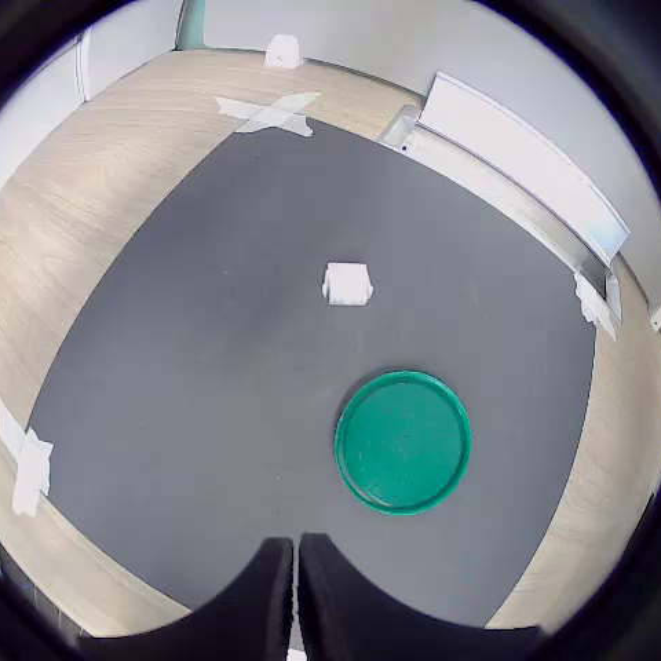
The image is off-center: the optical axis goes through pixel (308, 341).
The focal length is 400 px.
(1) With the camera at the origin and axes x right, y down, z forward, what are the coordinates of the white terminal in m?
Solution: (0.023, -0.034, 0.238)
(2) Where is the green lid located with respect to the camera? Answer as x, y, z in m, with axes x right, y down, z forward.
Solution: (0.054, 0.059, 0.217)
